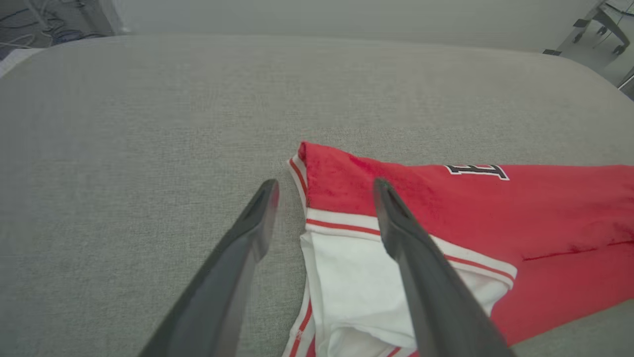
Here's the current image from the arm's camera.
Point (519,35) lies at roughly 0.645 m from the camera.
Point (82,159) has a depth from the camera of 0.213 m.
From the look of it, point (279,153) is 0.236 m from the camera.
